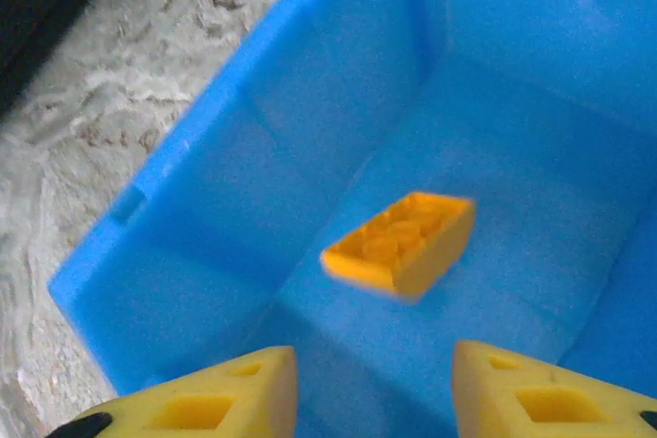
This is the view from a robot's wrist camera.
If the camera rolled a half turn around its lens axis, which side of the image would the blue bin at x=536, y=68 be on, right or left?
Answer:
left
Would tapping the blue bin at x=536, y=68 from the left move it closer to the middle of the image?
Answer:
no
